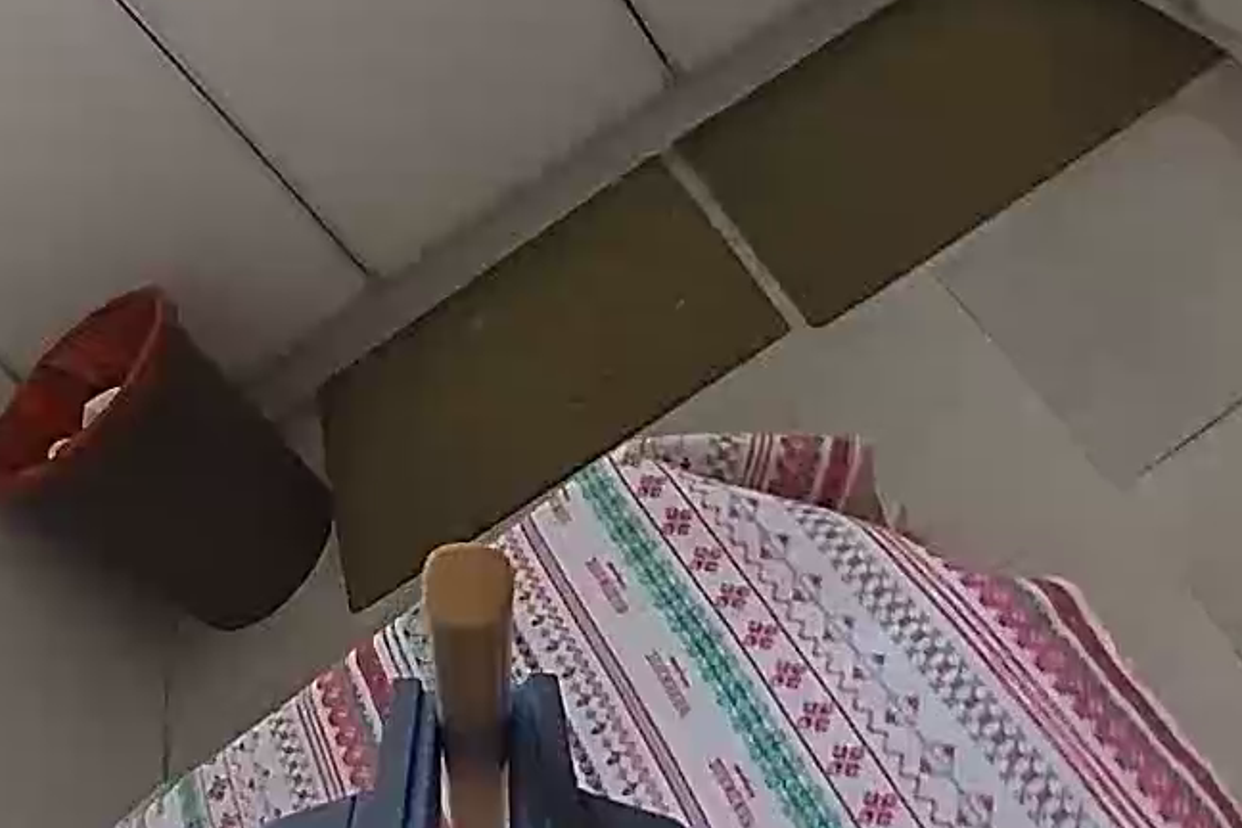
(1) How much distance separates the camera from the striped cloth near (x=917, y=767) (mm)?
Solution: about 447 mm
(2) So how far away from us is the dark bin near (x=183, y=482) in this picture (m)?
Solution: about 1.112 m
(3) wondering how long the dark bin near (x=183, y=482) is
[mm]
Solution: about 376 mm
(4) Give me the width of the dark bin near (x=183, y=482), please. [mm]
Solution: about 221 mm
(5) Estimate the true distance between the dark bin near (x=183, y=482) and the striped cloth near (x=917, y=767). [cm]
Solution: about 81.5 cm
